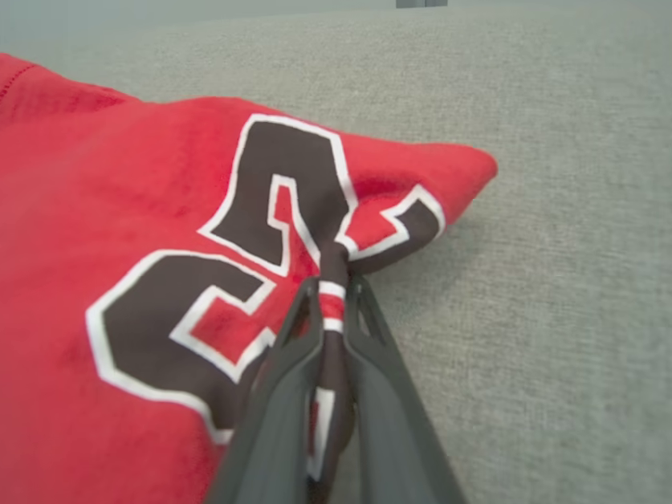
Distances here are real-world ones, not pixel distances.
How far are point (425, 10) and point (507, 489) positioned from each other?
0.282 m

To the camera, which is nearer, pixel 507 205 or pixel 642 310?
pixel 642 310

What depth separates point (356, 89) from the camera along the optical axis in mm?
202

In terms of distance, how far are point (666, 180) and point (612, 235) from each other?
35 millimetres

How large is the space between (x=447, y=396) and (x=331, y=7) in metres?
0.608

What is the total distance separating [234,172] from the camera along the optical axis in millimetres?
125

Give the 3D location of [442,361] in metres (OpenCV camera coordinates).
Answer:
(0.030, 0.030, 0.111)

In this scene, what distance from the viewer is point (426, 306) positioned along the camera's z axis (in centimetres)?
12.2

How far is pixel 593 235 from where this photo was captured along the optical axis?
0.128m

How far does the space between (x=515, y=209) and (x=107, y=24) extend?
85.5 centimetres

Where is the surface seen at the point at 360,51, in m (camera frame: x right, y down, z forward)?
(0.015, -0.117, 0.233)

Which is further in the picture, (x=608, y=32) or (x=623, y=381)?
(x=608, y=32)

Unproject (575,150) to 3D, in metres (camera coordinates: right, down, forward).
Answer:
(0.090, -0.038, 0.152)

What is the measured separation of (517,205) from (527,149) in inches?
1.21

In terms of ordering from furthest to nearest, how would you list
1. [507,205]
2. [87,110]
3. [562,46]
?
[562,46] → [87,110] → [507,205]

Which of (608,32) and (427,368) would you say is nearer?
(427,368)

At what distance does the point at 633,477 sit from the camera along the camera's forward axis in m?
0.089

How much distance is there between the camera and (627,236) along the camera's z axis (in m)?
0.126

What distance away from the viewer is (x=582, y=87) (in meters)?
0.178

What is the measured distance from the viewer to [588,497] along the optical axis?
8.8 centimetres

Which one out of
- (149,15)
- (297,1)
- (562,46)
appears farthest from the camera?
(149,15)

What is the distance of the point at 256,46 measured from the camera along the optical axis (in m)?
0.262

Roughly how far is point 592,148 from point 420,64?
9.9 cm
